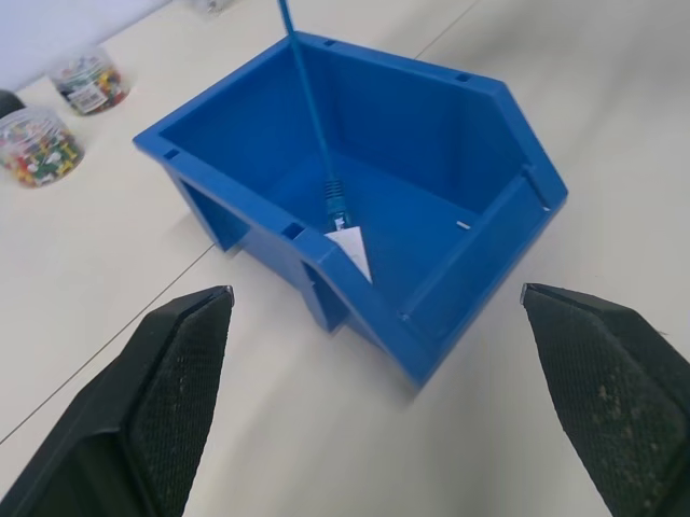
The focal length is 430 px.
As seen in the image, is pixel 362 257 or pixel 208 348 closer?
pixel 208 348

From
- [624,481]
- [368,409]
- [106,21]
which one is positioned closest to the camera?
[624,481]

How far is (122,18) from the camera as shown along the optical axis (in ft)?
1.808

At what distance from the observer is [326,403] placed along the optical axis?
0.199 meters

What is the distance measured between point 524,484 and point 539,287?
103 millimetres

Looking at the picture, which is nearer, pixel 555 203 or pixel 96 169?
pixel 555 203

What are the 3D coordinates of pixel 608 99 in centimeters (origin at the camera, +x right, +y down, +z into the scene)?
(17.8, -10.9, 28.3)

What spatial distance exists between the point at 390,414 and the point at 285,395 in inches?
2.04

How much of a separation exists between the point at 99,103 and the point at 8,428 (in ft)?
1.070

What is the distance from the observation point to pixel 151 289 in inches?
10.54

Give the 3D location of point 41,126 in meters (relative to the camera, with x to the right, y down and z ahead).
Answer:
(-0.261, -0.115, 0.360)

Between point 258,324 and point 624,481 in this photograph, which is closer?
point 624,481

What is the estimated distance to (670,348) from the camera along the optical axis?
0.219ft

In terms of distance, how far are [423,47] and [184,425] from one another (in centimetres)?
38.6

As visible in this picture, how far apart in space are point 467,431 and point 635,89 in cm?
25.9

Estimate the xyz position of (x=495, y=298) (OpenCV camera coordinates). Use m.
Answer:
(0.075, 0.019, 0.211)

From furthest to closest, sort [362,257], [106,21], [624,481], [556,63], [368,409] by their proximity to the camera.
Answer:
1. [106,21]
2. [556,63]
3. [362,257]
4. [368,409]
5. [624,481]

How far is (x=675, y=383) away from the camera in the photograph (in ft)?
0.197

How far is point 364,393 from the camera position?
19.8cm

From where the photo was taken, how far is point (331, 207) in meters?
0.262

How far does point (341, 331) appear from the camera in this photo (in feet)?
0.719

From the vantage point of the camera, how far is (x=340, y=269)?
0.500 feet
